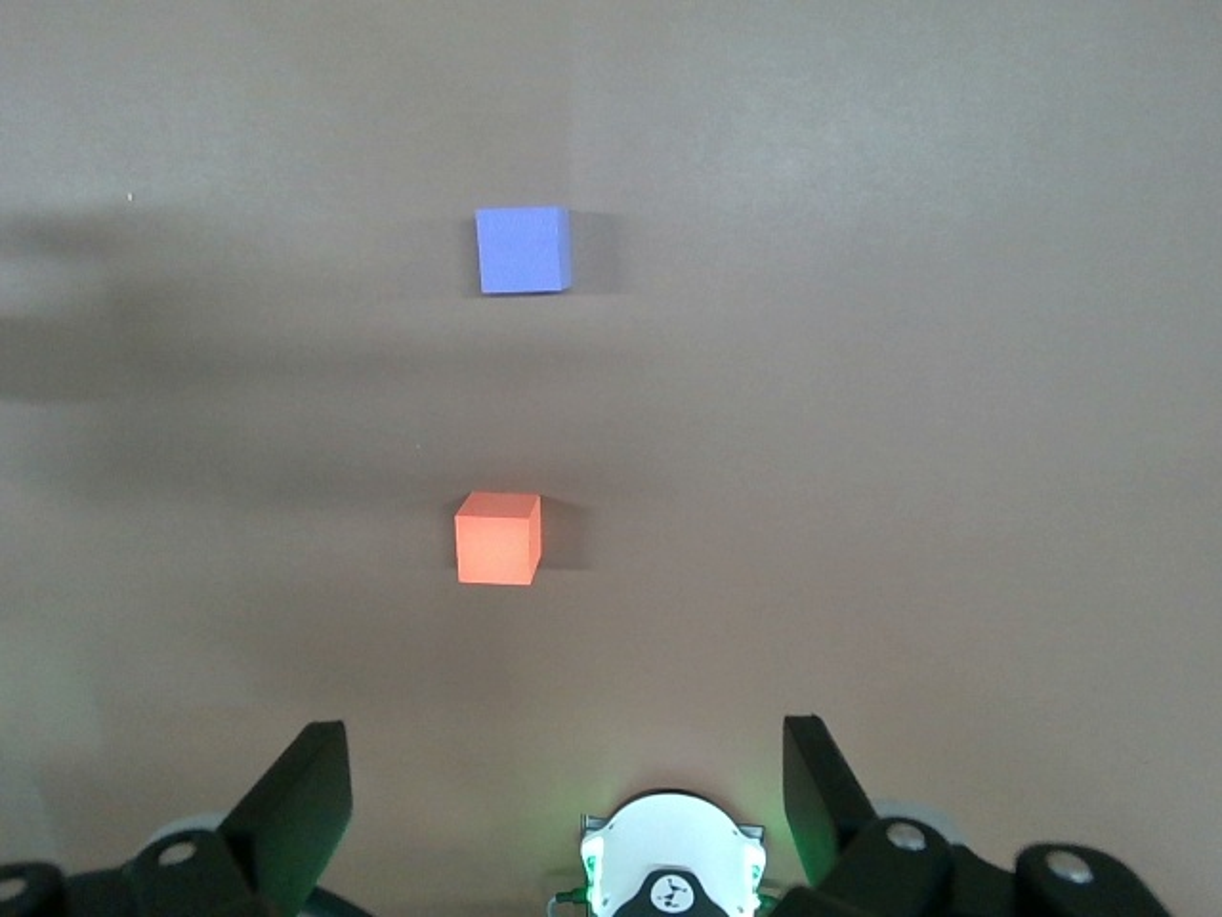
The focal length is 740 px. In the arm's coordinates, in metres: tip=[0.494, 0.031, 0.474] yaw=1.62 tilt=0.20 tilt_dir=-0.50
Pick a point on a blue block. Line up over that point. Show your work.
Blue block: at (524, 239)
Going straight down, the gripper lands at: (656, 372)
Error right in the picture ~ -0.093 m
Error up in the picture ~ 0.107 m
Picture right, in the arm's axes = (cos(yaw), sin(yaw)) = (cos(1.62), sin(1.62)) = (-0.049, 0.999)
Picture up, in the arm's axes = (-sin(yaw), cos(yaw)) = (-0.999, -0.049)
Move = error right * picture right + error up * picture up = -0.093 * (-0.049, 0.999) + 0.107 * (-0.999, -0.049) = (-0.102, -0.098) m
Target = tip + move = (0.494, 0.031) + (-0.102, -0.098) = (0.392, -0.067) m
Length of the move = sqrt((-0.102)**2 + (-0.098)**2) = 0.141 m
Lined up before moving (within 0.02 m)? 0.141 >= 0.02, so no
